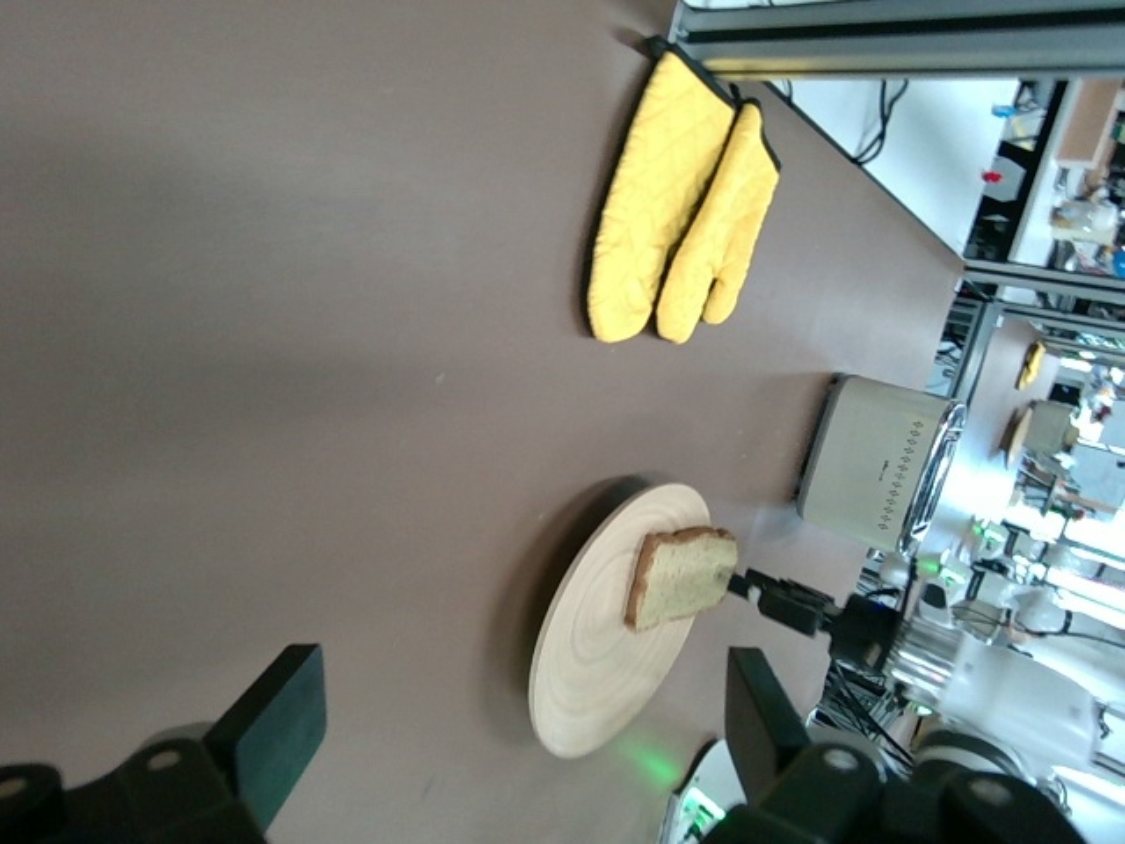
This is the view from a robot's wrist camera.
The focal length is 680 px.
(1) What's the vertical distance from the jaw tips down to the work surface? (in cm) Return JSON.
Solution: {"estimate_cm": 27.0}
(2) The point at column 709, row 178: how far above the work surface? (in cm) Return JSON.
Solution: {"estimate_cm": 2.0}
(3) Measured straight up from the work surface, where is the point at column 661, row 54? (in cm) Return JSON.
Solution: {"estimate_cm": 1.5}
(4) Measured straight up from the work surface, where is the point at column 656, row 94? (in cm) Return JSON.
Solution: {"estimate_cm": 2.2}
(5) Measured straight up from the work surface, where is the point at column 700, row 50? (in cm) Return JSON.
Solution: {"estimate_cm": 2.5}
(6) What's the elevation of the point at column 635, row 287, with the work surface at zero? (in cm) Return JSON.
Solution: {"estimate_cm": 1.8}
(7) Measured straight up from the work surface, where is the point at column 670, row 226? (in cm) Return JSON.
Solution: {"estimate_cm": 1.7}
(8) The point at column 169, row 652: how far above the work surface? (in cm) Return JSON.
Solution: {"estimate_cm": 0.0}
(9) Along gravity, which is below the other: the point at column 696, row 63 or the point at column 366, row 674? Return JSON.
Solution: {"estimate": "point at column 366, row 674"}
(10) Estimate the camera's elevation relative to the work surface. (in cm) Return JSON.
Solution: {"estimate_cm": 35.8}
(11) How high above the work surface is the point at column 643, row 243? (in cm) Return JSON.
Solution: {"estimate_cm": 1.6}
